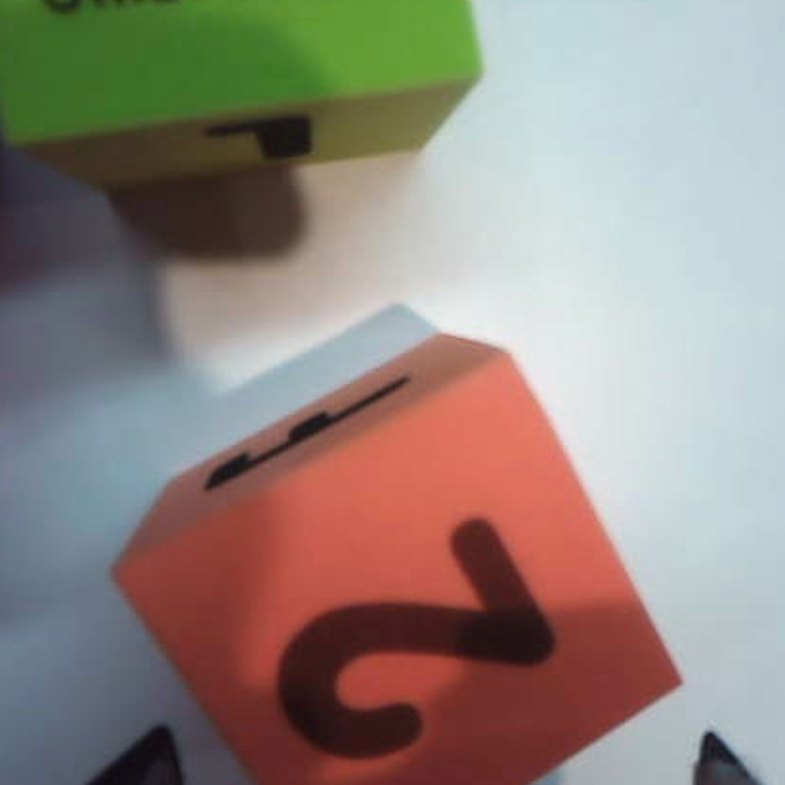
Input: Which edge of the image, right or left, should be trimmed inward to remove the lime-green cube seen at (134,69) while keeping the orange block seen at (384,587)?
Output: left
Input: If the wrist rolled 180 degrees so the camera is upside down, would the lime-green cube seen at (134,69) show up to the right or left of the orange block seen at (384,587)?
Output: right
